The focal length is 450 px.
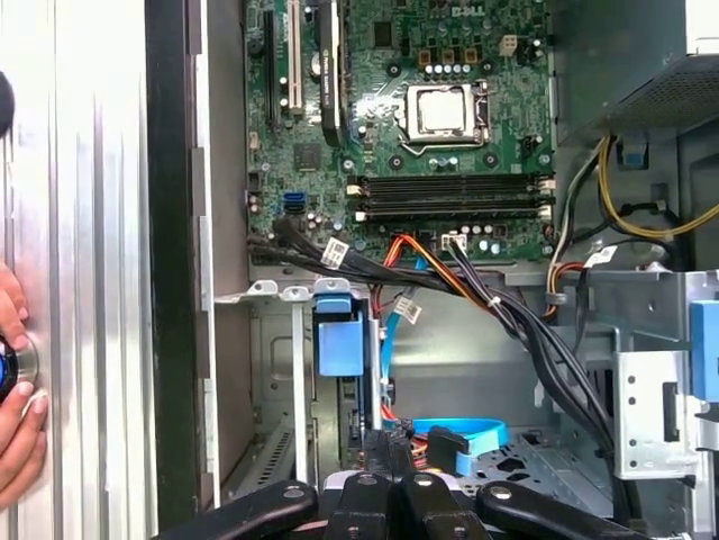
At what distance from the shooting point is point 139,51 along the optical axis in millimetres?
378

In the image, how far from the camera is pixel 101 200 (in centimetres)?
38.1

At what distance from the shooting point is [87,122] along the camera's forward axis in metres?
0.380

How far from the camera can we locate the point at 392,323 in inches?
12.74

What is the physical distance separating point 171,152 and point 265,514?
6.51 inches

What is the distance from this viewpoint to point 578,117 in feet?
1.087

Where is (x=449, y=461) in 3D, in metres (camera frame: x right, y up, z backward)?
(0.035, -0.072, -0.172)

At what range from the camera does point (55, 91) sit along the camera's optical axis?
1.245ft

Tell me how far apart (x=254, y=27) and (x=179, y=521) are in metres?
0.353

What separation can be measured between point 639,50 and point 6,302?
0.487m

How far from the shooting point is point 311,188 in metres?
0.359

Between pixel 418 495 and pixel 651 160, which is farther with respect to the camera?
pixel 651 160

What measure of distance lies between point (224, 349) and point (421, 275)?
14.4 centimetres

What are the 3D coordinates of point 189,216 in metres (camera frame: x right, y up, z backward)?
(-0.078, 0.027, -0.203)

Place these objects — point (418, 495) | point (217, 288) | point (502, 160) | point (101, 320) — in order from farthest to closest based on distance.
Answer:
point (101, 320)
point (502, 160)
point (217, 288)
point (418, 495)

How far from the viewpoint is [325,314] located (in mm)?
222

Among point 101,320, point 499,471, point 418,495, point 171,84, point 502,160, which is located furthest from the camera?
point 101,320

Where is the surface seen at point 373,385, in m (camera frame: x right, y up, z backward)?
(0.007, -0.057, -0.229)

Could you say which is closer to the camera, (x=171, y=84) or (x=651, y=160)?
(x=171, y=84)

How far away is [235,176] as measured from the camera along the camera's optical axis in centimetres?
33.7

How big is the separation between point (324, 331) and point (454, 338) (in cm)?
18.7

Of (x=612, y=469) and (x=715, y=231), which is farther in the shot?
(x=715, y=231)

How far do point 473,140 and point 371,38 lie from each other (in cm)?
11.8
